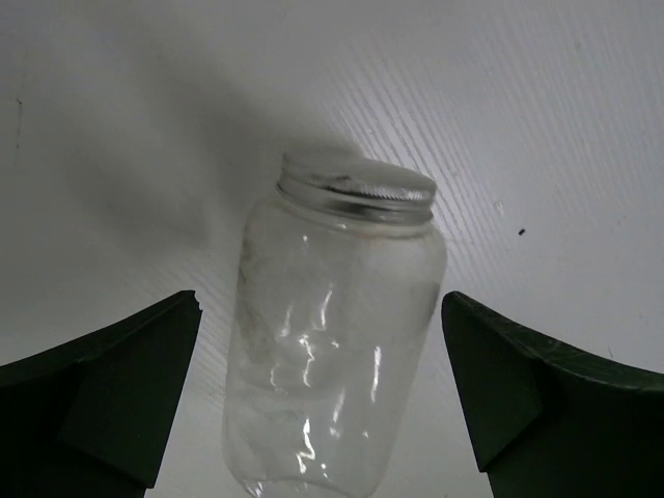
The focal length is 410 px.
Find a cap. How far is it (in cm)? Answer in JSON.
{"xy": [349, 186], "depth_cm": 15.8}
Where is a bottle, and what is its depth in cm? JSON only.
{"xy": [344, 256], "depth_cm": 17.4}
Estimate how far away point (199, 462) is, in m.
0.21
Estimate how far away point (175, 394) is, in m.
0.13
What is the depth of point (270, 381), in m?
0.19
